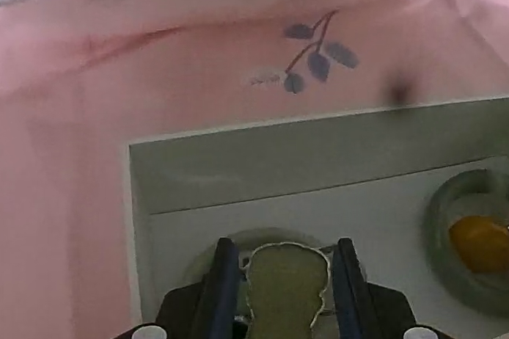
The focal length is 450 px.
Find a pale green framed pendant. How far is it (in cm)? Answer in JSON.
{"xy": [285, 301], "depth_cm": 14.0}
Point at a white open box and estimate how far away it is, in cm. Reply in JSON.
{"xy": [329, 147], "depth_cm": 17.3}
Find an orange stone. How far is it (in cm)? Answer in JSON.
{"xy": [480, 243], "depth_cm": 16.0}
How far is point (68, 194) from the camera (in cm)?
17.7
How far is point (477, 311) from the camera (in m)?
0.16
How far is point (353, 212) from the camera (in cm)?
18.7
